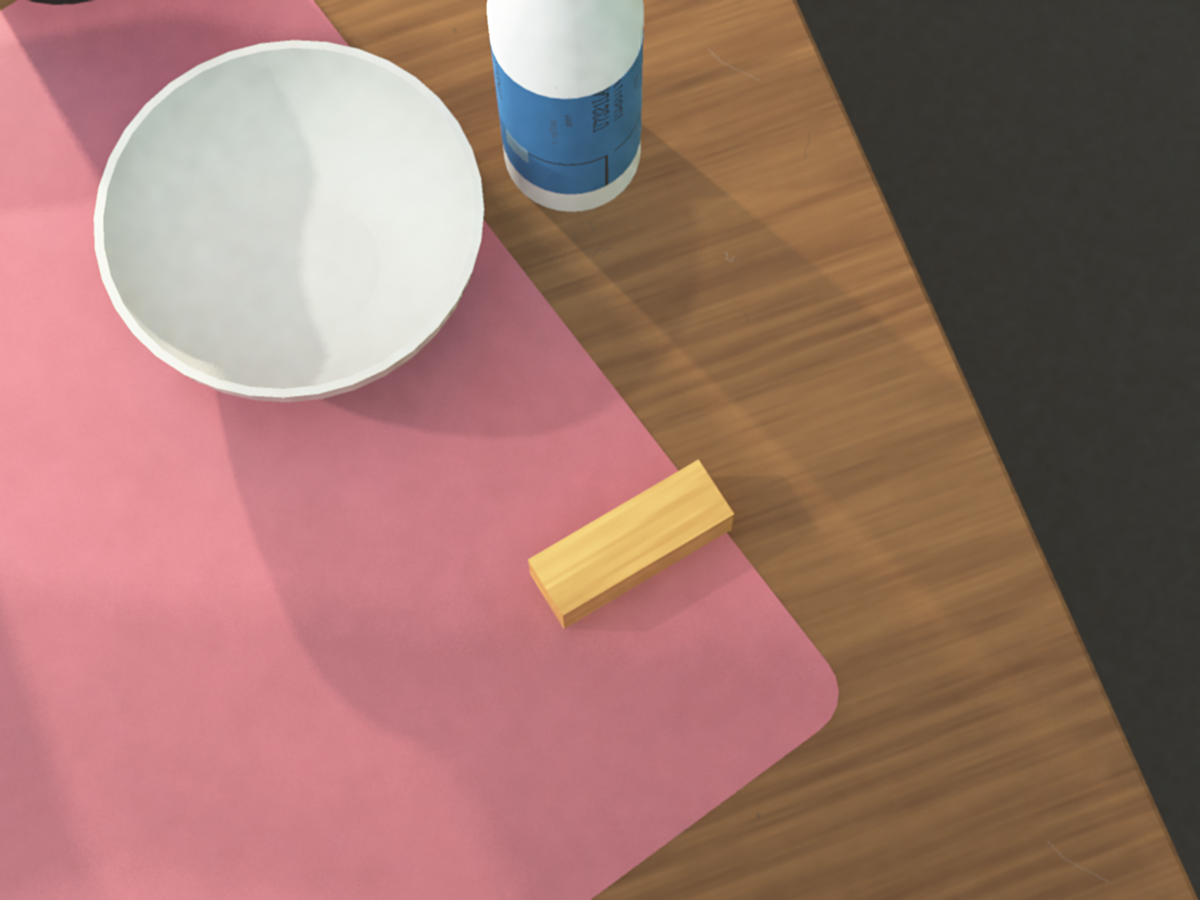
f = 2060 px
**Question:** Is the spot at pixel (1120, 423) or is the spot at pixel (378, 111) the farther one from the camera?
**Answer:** The spot at pixel (1120, 423) is farther.

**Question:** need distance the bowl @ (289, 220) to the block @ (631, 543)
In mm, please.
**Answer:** Estimated: 181 mm.

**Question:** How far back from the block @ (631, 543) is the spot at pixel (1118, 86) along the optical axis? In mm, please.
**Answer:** Just about 847 mm.

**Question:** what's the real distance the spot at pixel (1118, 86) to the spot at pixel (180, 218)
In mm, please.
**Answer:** 988 mm or so.

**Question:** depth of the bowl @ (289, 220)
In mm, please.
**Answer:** It's 765 mm away.

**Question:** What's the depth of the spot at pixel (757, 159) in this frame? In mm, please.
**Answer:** Its depth is about 776 mm.

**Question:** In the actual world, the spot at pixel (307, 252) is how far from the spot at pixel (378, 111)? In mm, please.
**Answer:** approx 58 mm

